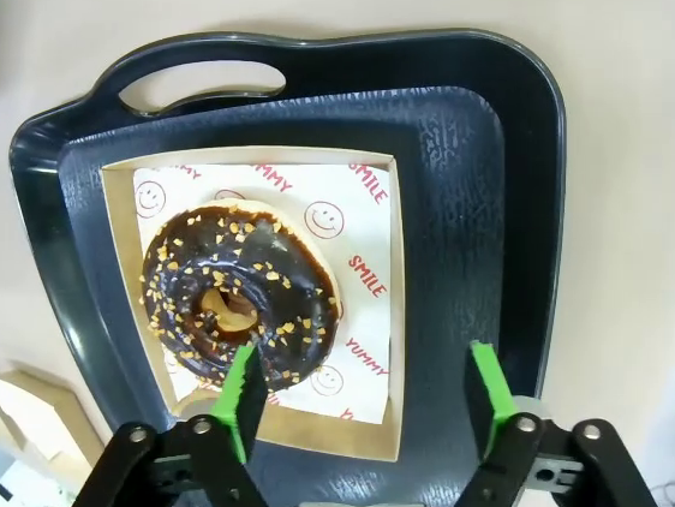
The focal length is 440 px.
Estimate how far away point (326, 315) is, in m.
0.172
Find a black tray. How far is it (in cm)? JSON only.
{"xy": [481, 267], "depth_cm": 18.2}
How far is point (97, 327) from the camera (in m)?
0.256
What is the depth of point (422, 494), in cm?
25.0
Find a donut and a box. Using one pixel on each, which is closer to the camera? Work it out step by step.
Donut: pixel (232, 276), depth ≈ 16.8 cm
Box: pixel (286, 427), depth ≈ 22.2 cm
Depths: 16.8 < 22.2
Closer: donut
